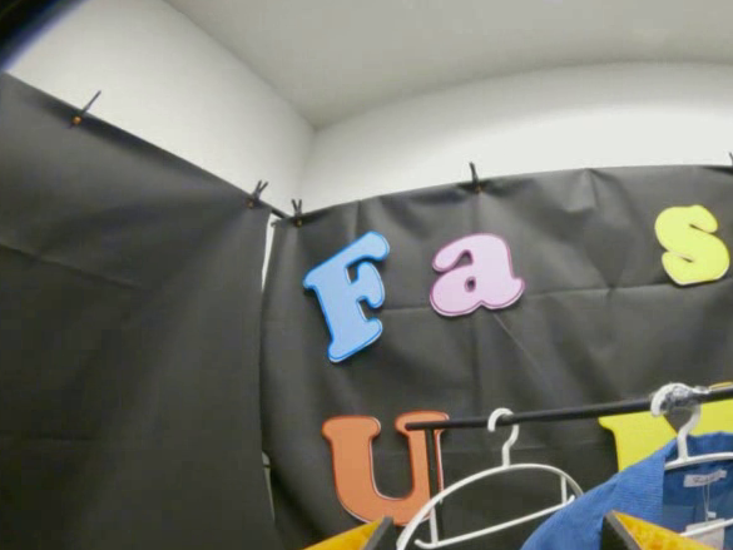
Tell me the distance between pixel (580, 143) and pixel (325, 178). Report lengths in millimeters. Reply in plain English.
The distance of pixel (580, 143) from pixel (325, 178) is about 1582 mm.
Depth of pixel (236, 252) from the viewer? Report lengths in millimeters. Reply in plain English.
Relative to the camera, pixel (236, 252) sits at a depth of 1137 mm.
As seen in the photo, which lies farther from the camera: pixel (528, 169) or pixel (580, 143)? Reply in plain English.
Of the two, pixel (528, 169) and pixel (580, 143), the farther is pixel (580, 143).
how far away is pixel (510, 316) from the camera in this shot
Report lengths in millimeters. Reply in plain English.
The camera sees pixel (510, 316) at a depth of 877 mm.
